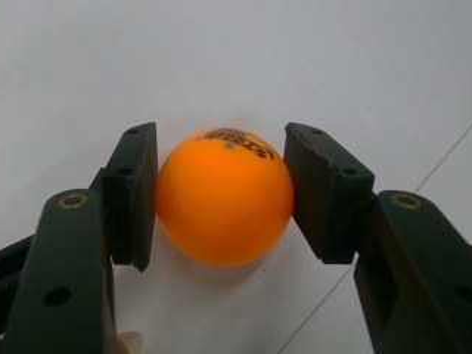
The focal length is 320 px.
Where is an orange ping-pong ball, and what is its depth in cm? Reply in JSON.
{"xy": [223, 202], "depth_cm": 7.9}
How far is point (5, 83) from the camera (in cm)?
11.7
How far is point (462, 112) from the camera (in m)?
0.142
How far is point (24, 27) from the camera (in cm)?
12.5
